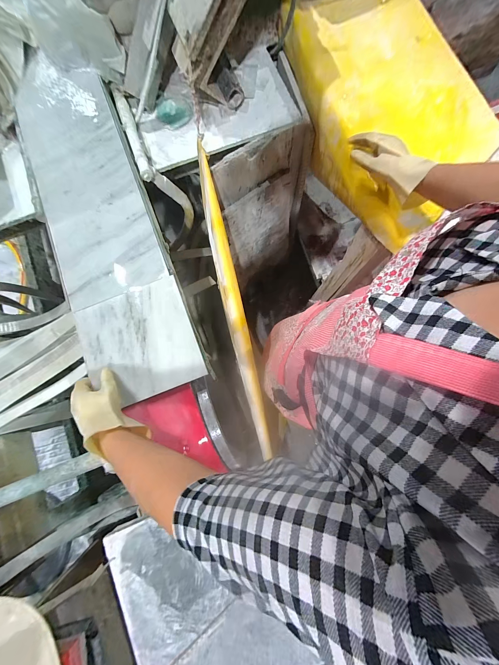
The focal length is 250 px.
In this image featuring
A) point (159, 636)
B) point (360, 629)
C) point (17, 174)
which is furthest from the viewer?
point (17, 174)

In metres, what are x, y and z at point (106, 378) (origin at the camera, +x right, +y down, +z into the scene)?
(-0.235, 0.076, 0.414)

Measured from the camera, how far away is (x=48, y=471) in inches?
22.74

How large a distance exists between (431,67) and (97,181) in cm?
79.2

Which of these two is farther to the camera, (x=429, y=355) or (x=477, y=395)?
(x=429, y=355)

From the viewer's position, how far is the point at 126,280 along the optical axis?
1.593ft

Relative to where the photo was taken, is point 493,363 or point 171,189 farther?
point 171,189

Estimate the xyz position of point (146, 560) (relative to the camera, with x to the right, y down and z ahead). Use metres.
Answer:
(-0.201, 0.447, 0.490)

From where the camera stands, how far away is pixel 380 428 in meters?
0.160

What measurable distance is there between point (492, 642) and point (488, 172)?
488mm

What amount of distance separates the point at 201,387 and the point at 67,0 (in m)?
0.801

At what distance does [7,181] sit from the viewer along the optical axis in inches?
24.73

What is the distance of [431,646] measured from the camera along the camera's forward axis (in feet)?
0.287

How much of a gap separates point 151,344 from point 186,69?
0.564 metres

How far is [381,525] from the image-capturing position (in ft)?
0.442

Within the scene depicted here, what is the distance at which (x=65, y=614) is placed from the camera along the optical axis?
19.99 inches

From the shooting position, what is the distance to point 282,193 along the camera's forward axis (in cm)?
78.9

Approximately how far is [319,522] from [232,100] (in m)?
0.818

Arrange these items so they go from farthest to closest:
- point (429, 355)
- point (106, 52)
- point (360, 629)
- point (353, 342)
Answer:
1. point (106, 52)
2. point (353, 342)
3. point (429, 355)
4. point (360, 629)

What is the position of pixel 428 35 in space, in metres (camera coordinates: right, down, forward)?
(0.405, -0.672, 0.568)

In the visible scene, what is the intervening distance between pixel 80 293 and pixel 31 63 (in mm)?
586

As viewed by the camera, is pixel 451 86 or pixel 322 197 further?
pixel 322 197

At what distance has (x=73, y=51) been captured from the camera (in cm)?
55.3
